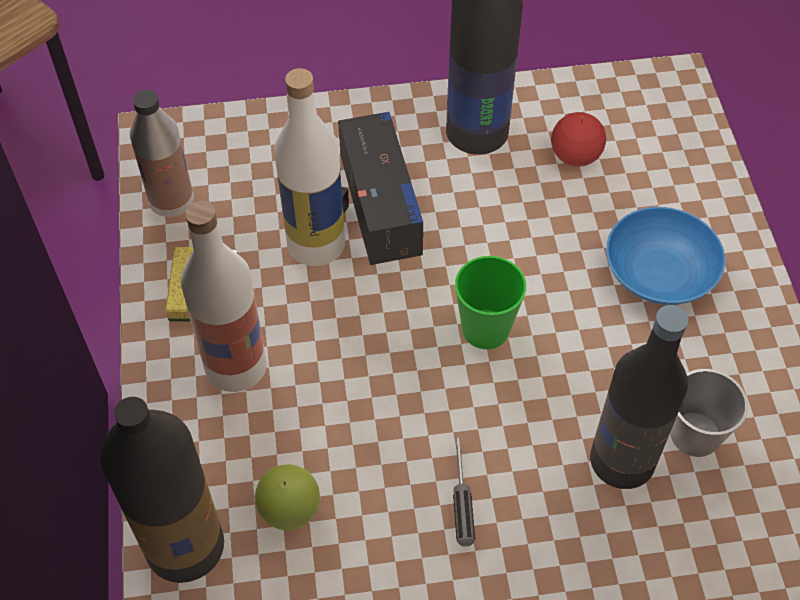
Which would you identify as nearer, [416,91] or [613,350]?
[613,350]

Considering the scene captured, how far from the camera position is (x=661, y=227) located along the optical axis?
152.9 cm

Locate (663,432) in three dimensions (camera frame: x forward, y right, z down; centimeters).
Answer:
(123.7, 27.7, 13.9)

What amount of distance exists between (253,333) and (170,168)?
0.28 meters

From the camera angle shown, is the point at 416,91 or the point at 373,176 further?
the point at 416,91

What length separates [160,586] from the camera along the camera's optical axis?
128.0 centimetres

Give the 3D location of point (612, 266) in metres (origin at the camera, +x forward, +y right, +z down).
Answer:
(1.467, 0.265, -0.042)

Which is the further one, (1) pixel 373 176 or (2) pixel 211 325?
(1) pixel 373 176

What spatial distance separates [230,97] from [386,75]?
0.37 meters

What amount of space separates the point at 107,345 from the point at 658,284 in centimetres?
128.1

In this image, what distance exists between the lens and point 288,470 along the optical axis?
128.8 centimetres

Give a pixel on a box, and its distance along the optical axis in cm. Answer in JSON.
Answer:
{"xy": [380, 188], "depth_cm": 149.5}

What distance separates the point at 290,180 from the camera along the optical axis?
1.38 metres

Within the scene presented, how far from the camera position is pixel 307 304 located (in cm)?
148.4

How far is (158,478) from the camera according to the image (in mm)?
1085

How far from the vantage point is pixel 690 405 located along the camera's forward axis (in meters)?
1.38

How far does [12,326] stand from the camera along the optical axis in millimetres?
1644

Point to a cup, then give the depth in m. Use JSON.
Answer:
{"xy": [708, 412], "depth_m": 1.383}

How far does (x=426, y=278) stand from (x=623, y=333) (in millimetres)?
257
